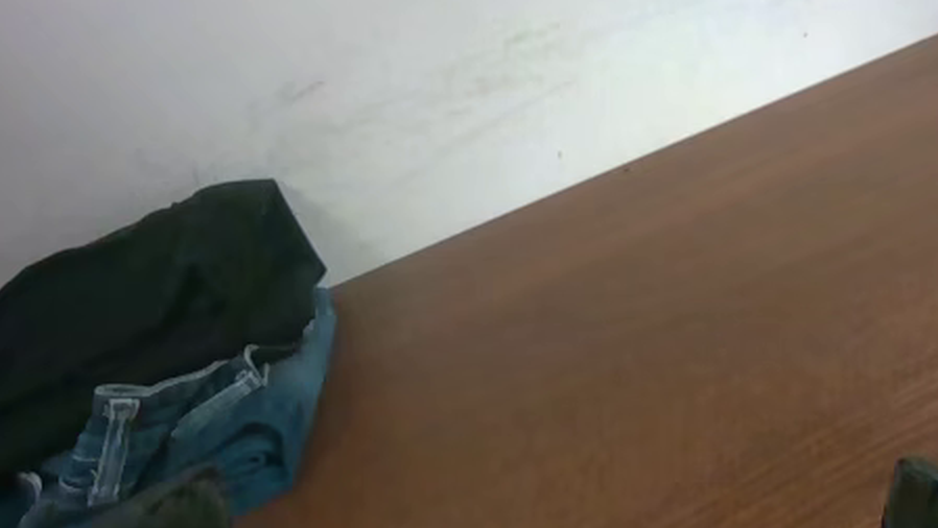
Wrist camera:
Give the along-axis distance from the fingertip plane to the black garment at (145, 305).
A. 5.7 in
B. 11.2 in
B
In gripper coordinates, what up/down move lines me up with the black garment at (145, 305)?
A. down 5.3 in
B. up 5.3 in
A
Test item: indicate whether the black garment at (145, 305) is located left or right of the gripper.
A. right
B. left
B
